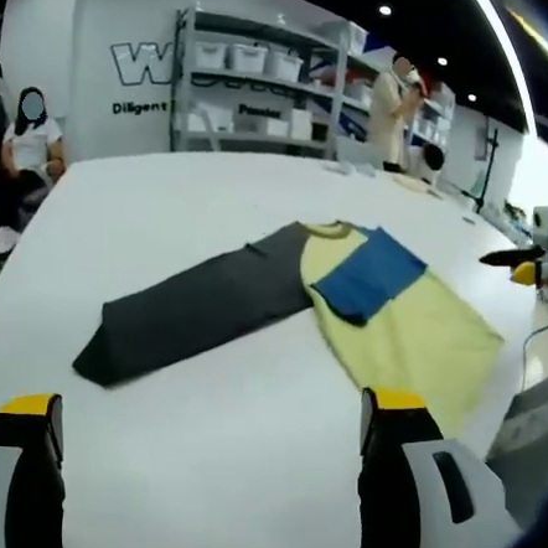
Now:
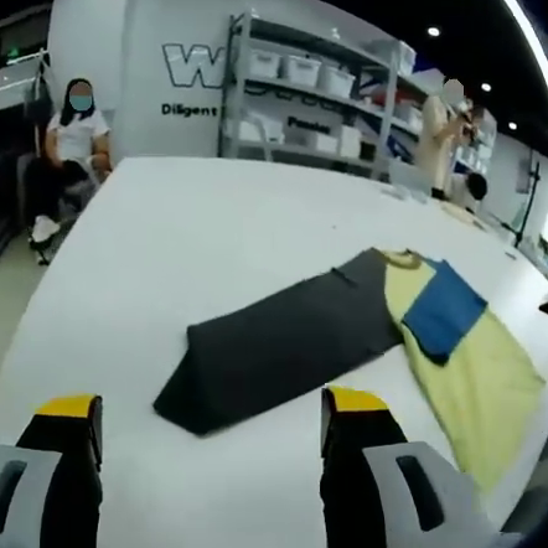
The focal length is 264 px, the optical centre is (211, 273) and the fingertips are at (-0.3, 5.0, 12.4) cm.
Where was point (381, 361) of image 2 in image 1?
[285, 323]
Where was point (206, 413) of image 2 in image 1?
[114, 369]
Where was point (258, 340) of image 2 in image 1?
[163, 310]
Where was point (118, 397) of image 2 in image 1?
[49, 364]
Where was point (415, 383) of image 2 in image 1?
[325, 342]
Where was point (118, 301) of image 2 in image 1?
[54, 290]
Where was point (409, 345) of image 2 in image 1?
[319, 308]
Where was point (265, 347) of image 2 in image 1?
[169, 315]
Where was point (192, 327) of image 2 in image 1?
[107, 304]
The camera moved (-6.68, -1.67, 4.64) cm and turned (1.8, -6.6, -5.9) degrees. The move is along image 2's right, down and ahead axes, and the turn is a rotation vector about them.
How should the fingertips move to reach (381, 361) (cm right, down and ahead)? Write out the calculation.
In image 1: (285, 323)
Lens distortion: too large to triangulate
Depth by eye ≈ 21.9 cm
Right of the camera ≈ 17.3 cm
Down from the camera ≈ 9.0 cm
From the fingertips = (right, down, depth) - fingertips = (17.3, 9.0, 21.9) - (-0.3, 5.0, 12.4) = (17.6, 4.0, 9.5) cm
If I closed now, would that point be between the fingertips? no
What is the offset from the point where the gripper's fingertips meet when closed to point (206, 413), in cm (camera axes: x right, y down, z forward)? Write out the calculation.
In image 1: (114, 369)
Lens distortion: too large to triangulate
Depth by eye ≈ 17.2 cm
Right of the camera ≈ -0.4 cm
Down from the camera ≈ 10.1 cm
From the fingertips = (right, down, depth) - fingertips = (-0.4, 10.1, 17.2) - (-0.3, 5.0, 12.4) = (-0.1, 5.1, 4.8) cm
If I closed now, would that point be between the fingertips? no
